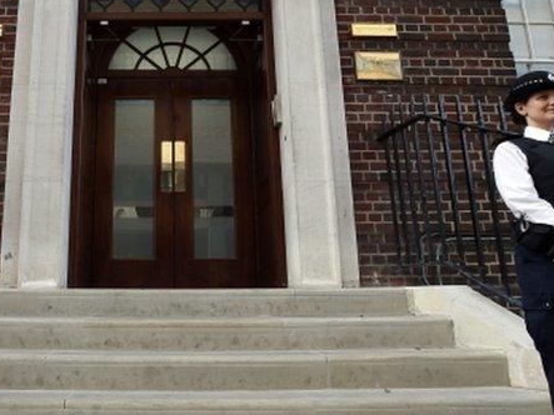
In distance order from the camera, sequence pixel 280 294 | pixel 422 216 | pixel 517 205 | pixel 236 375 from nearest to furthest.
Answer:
pixel 517 205
pixel 236 375
pixel 280 294
pixel 422 216

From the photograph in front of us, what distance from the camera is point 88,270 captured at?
19.5 ft

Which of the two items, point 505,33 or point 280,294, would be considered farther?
point 505,33

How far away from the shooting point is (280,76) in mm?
6003

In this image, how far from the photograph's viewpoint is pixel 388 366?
12.4 feet

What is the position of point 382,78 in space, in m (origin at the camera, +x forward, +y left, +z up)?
(6.10, -0.94, 1.21)

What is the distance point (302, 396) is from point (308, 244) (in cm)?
227

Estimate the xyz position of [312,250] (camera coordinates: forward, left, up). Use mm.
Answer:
(5590, -268, -359)

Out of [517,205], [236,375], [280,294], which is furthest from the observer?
[280,294]

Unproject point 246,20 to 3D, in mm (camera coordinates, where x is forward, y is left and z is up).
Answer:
(6416, 315, 1913)

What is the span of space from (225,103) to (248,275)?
181 cm

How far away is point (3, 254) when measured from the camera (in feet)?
16.8

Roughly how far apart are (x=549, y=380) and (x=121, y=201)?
4287 millimetres

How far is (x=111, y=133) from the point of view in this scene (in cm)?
632

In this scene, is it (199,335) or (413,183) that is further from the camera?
(413,183)

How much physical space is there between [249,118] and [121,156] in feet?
4.54

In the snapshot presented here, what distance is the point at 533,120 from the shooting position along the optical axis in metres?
3.06

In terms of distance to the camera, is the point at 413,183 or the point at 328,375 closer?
the point at 328,375

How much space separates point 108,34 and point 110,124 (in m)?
0.99

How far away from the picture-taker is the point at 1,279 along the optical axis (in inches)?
199

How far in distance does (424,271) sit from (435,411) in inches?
80.2

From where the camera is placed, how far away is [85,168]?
19.7 feet

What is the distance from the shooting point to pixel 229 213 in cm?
640
